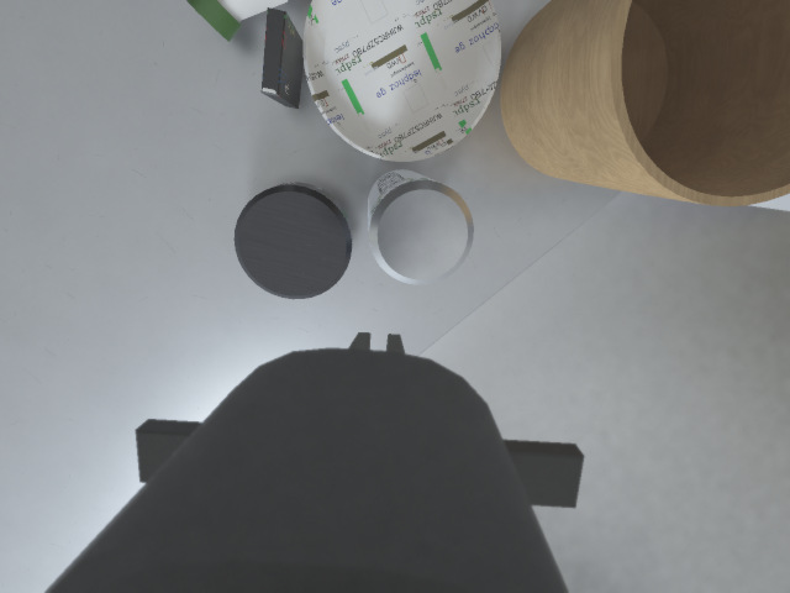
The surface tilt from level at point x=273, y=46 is 0°.
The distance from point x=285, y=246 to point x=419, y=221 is 13.4 cm.
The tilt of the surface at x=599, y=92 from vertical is 0°.
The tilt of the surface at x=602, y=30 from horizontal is 90°.
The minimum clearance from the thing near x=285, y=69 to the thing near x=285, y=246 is 5.1 cm.
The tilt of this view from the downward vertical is 19°.
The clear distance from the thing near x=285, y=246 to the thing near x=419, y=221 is 1.6 cm.
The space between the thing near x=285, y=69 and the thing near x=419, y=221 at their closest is 7.5 cm.
